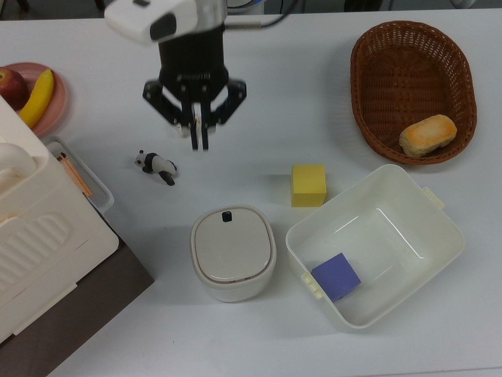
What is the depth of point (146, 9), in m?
0.459
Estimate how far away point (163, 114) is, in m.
0.596
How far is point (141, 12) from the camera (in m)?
0.458
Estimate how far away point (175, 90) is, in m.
0.574
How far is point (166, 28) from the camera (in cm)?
46.7
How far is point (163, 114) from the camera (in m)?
0.596
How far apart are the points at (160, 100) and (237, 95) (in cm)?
9.6
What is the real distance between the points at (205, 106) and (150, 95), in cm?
6.8
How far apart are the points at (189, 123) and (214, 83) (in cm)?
6.9
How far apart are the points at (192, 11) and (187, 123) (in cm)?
16.7
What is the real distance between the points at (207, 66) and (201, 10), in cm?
6.8
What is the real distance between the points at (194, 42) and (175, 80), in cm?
7.3
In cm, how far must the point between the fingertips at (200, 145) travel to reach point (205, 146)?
1.5
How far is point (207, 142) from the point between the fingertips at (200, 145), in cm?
1.7
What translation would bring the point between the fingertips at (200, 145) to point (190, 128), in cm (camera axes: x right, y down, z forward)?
-0.8, -1.9, -3.2
